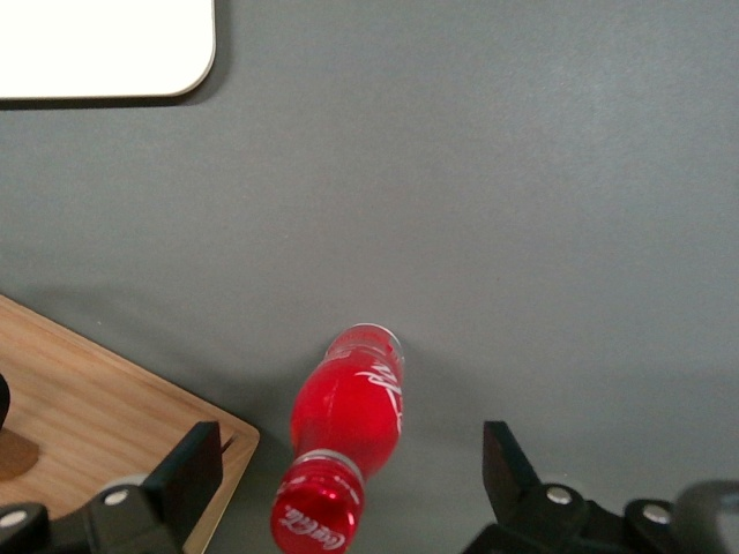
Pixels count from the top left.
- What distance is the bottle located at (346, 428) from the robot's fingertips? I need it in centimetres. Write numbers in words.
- Three centimetres
